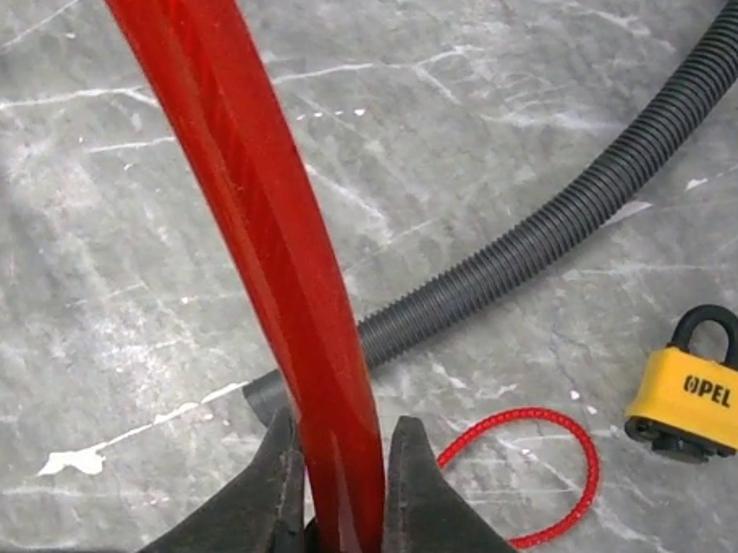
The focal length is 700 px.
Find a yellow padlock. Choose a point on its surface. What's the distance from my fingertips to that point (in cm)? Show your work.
Where the fingertips would meet: pixel (359, 431), depth: about 14.9 cm
Yellow padlock: pixel (690, 406), depth: about 30.4 cm
Ahead = object depth - fingertip depth = 30.4 - 14.9 = 15.5 cm
Right of the fingertips: about 13.8 cm
Down from the fingertips: about 0.9 cm
Total distance = sqrt(ahead^2 + right^2 + down^2) = sqrt(15.5^2 + 13.8^2 + 0.9^2) = 20.8 cm
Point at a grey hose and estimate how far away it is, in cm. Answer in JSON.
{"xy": [552, 232], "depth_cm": 31.9}
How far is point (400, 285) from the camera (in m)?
0.344
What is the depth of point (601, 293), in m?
0.337
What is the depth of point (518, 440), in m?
0.336
